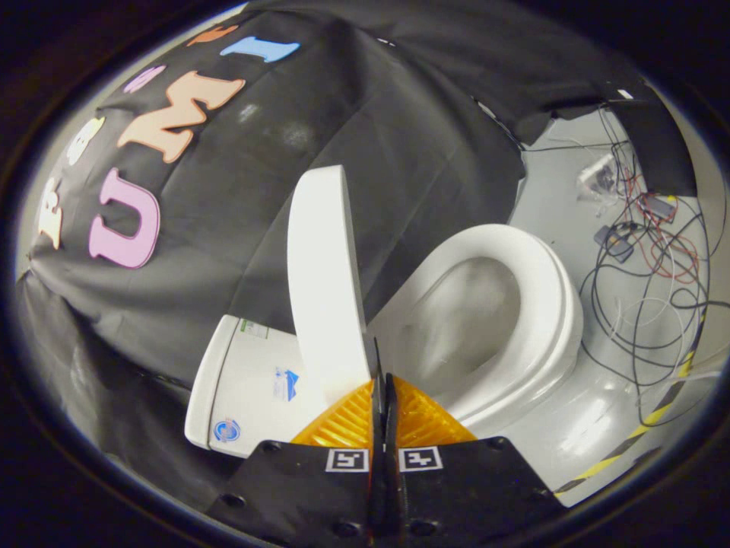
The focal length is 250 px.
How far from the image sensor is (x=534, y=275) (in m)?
0.23

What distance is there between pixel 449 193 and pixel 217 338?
2.542ft

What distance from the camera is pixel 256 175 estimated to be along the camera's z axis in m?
0.57

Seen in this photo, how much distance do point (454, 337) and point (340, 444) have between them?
1.400 feet

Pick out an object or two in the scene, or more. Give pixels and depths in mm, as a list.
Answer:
- open bowl (472,320): 426 mm
- seat (552,297): 200 mm
- tank (245,387): 341 mm

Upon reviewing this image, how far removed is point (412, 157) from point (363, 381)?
0.74 metres

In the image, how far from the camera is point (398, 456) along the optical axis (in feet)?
0.19

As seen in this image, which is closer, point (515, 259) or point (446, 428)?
point (446, 428)

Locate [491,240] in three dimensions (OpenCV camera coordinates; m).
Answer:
(0.176, -0.055, 0.315)

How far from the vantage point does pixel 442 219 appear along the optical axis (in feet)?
2.46

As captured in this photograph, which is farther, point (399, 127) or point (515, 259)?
point (399, 127)

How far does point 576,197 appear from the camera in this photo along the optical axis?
532 mm

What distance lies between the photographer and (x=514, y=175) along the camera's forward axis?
0.78 m

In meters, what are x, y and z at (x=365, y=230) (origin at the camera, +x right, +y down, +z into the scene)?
(0.000, -0.141, 0.689)

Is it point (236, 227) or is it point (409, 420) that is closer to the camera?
point (409, 420)

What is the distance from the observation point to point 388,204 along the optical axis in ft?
2.27

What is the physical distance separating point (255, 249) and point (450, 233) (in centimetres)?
59.4

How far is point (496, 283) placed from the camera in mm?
374
